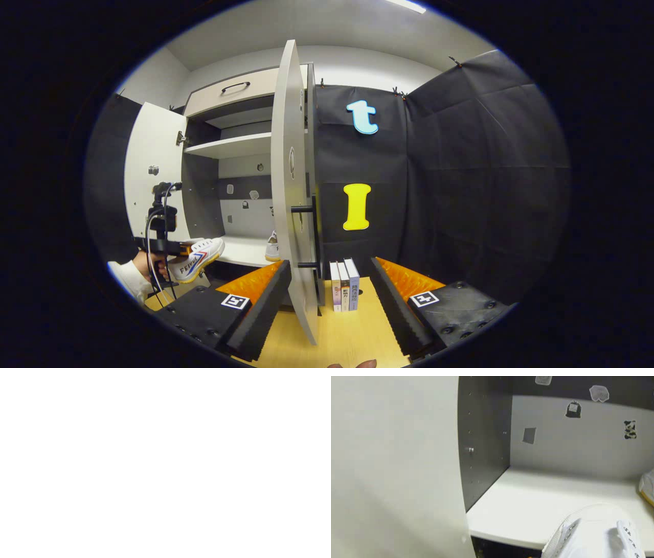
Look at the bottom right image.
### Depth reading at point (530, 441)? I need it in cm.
48.5

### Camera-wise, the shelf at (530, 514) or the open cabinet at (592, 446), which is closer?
shelf

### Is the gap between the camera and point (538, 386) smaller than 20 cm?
no

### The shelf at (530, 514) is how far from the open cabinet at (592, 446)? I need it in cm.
25.7

